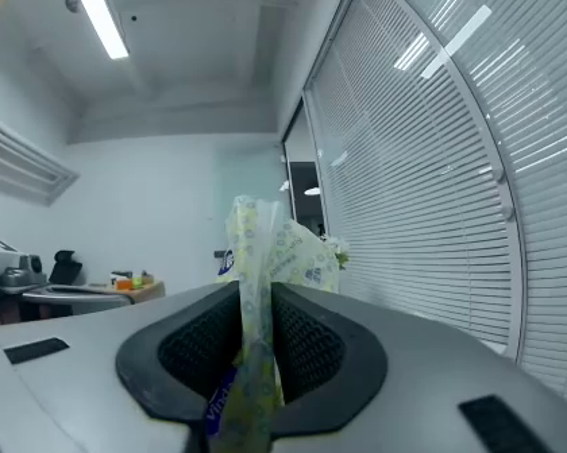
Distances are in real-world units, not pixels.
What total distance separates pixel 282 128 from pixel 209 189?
1176 millimetres

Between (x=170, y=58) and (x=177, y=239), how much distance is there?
2.405 metres

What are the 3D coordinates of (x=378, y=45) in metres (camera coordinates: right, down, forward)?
(0.496, -0.833, 0.706)

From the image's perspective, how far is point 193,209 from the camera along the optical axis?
7.319 ft

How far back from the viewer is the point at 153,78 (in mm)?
2089

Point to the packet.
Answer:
[280,240]

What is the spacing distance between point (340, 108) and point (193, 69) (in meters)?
2.404

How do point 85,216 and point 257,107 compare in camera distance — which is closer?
point 85,216

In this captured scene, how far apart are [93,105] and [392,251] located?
13.608 feet

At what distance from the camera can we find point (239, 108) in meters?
2.563

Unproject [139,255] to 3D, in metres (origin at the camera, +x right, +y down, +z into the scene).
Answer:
(-1.645, 0.405, 2.067)

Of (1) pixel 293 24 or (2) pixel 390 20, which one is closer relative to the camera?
(2) pixel 390 20

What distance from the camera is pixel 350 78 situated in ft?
3.241

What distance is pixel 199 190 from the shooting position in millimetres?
2253

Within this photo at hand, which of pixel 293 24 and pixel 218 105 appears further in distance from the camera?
pixel 218 105

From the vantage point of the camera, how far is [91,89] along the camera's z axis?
1.807 m

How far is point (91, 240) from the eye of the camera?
191.7cm

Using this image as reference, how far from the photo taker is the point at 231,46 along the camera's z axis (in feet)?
6.323
